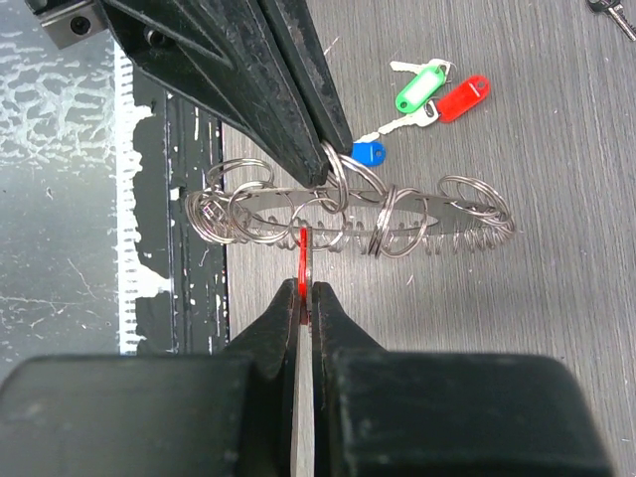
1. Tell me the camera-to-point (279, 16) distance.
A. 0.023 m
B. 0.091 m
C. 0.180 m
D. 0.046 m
B
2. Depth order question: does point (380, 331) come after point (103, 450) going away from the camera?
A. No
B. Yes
B
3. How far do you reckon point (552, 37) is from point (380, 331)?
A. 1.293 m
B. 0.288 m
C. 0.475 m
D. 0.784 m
B
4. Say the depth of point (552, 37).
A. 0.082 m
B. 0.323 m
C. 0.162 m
B
